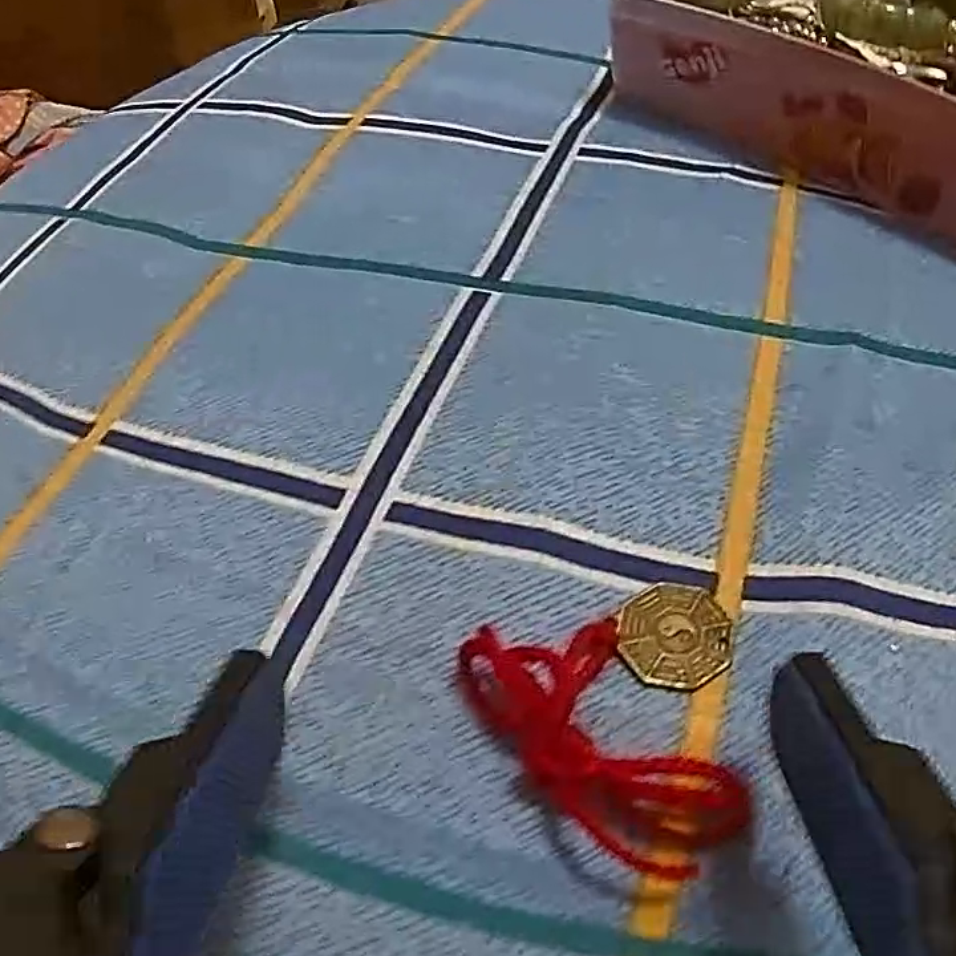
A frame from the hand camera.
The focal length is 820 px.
**Pushing the brass octagonal pendant from its right side in the image, would it travel toward the edge or the middle of the photo?
1: the middle
2: the edge**
1

**Pushing the blue plaid cloth seen at (252, 387) rightward: does that bring it nearer the image centre?
1: no
2: yes**
2

**To spot the blue plaid cloth seen at (252, 387) near the end of an edge-to-edge sweep of the photo, should the sweep begin at the left or right edge?
1: left
2: right**
2

**Pulling the brass octagonal pendant to centre it in the picture: is the leading edge its left or right side?
1: right
2: left**
2

